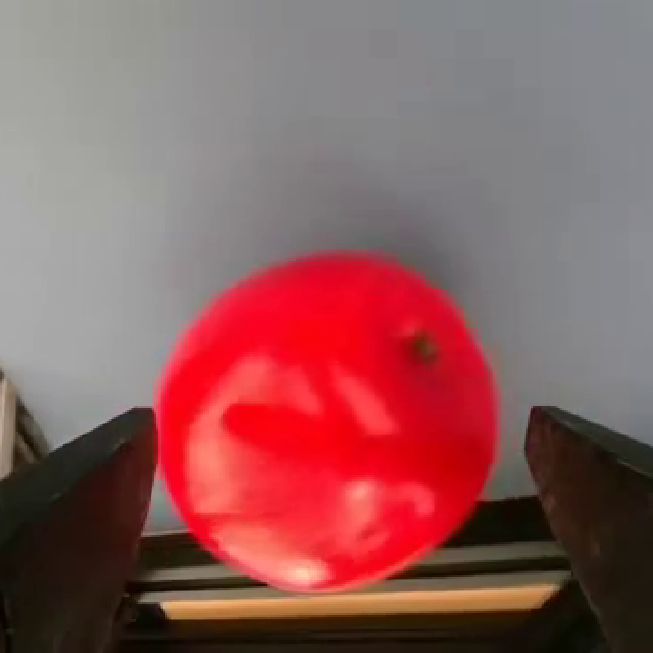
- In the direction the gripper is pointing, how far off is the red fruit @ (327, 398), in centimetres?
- Close to 1.4 centimetres.
